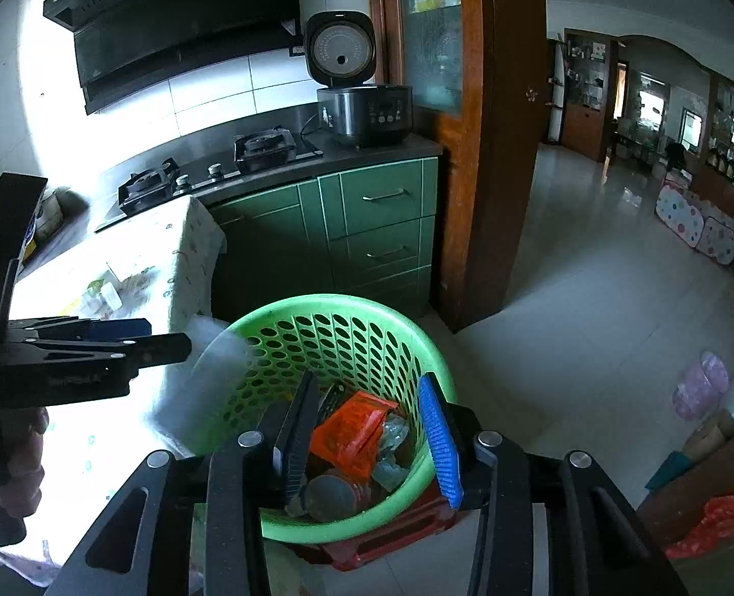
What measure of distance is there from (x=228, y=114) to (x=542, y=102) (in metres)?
1.142

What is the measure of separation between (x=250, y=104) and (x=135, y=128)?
0.486 m

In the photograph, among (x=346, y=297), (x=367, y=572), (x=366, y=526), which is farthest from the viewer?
(x=367, y=572)

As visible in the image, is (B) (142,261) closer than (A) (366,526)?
No

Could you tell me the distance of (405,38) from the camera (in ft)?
2.850

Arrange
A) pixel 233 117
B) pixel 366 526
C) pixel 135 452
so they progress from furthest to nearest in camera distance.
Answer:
pixel 233 117 → pixel 135 452 → pixel 366 526

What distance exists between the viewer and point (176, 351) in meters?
0.161

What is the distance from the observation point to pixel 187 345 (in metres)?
0.169

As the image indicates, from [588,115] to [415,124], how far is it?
4.264 metres

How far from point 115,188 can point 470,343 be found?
5.375 feet

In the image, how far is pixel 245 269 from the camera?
88.4cm

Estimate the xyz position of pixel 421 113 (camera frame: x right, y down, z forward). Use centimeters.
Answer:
(19.3, -64.9, 95.6)

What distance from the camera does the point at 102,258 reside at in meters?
0.490

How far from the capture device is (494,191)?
2.968 feet

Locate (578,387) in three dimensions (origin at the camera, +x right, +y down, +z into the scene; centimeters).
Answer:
(85.6, 36.1, 102.5)

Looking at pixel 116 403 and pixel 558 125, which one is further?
pixel 558 125

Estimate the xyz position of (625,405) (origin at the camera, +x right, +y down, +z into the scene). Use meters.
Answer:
(1.078, 0.443, 0.917)

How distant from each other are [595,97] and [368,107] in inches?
186.18

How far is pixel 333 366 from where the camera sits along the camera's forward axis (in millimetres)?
425

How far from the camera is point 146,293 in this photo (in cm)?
38.1

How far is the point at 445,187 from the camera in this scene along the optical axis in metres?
0.993

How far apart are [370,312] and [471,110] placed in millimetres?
736

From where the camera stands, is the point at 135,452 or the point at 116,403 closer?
the point at 135,452
